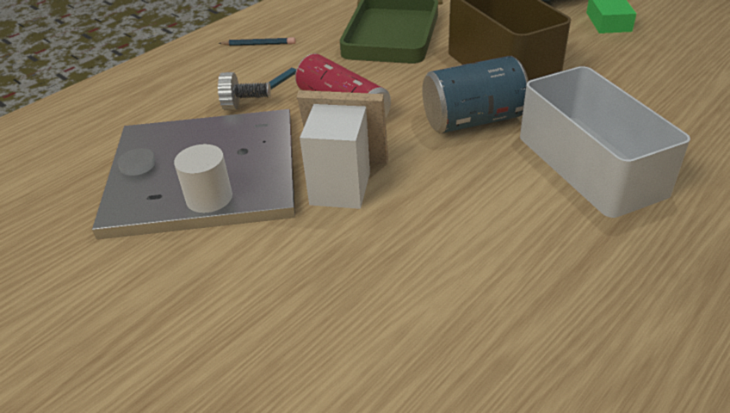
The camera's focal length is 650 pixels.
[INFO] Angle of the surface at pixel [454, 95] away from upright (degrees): 39
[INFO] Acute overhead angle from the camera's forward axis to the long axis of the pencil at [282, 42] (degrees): 86
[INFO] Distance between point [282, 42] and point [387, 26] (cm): 16.5
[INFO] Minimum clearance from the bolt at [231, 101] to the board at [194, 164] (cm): 1.9
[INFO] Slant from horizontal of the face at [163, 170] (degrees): 0
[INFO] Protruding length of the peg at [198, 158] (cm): 5.2
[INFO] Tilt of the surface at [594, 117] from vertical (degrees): 0
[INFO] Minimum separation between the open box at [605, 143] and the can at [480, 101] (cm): 0.8
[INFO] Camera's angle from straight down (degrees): 49
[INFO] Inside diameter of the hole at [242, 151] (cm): 1.3
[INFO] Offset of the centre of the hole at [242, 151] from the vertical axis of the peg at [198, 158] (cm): 8.5
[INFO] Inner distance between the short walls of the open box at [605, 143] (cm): 16.4
